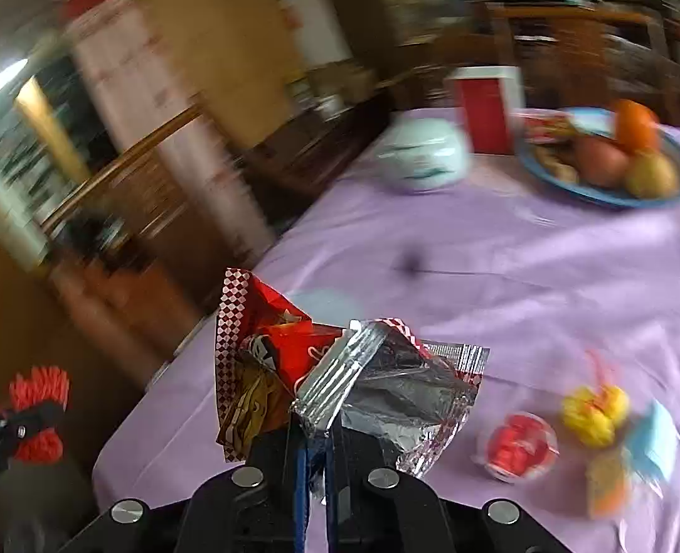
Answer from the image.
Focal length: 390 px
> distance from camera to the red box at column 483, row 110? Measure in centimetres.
54.6 centimetres
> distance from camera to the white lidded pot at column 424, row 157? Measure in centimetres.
52.1 centimetres
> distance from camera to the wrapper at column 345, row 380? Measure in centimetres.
11.0 centimetres
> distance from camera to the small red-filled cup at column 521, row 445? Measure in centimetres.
23.8 centimetres
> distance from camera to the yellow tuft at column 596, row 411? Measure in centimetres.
22.7 centimetres
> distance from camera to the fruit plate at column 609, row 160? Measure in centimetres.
41.0 centimetres
